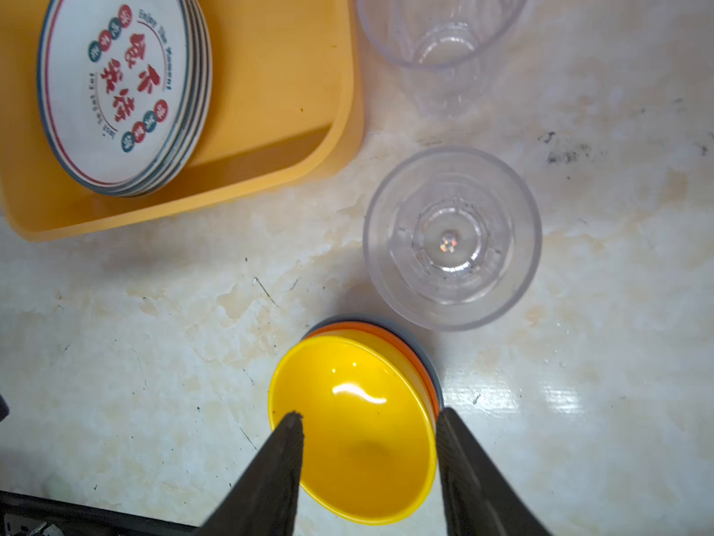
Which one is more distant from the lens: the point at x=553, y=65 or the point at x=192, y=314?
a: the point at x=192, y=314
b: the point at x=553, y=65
a

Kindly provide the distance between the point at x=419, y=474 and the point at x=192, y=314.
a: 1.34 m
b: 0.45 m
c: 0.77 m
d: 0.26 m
d

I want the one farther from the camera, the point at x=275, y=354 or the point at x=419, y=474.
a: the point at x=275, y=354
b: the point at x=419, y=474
a

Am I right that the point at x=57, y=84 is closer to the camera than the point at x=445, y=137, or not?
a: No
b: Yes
a

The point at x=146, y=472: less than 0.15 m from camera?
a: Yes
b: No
b

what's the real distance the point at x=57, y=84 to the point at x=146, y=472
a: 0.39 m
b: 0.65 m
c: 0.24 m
a

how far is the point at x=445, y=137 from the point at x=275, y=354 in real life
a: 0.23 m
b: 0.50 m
a

